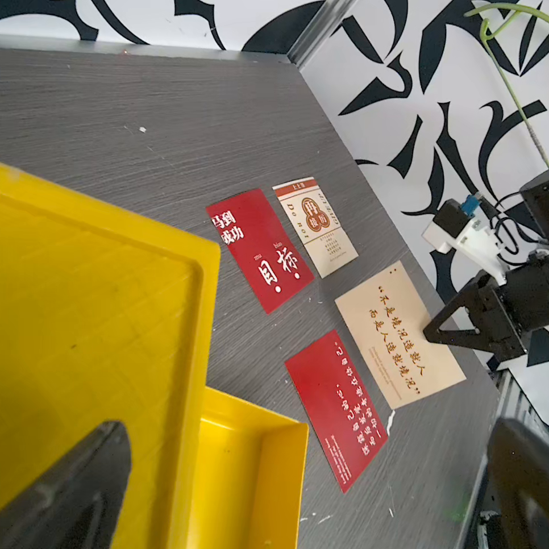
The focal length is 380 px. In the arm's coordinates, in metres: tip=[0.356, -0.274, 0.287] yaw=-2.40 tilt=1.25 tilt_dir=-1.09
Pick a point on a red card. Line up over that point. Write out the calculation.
Red card: at (346, 423)
Where the gripper would land: (66, 521)
Offset right in the image ≈ 0.270 m
Offset up in the image ≈ 0.098 m
Image right, in the arm's axes = (cos(yaw), sin(yaw)) = (cos(-2.40), sin(-2.40)) = (-0.737, -0.675)
Image up, in the arm's axes = (-sin(yaw), cos(yaw)) = (0.675, -0.737)
Move = offset right × image right + offset up × image up = 0.270 × (-0.737, -0.675) + 0.098 × (0.675, -0.737) = (-0.133, -0.254) m
Goal = tip + move = (0.356, -0.274) + (-0.133, -0.254) = (0.223, -0.528) m
Distance to move = √((-0.133)² + (-0.254)²) = 0.287 m
Already lined up (within 0.02 m)? 0.287 ≥ 0.02, so no
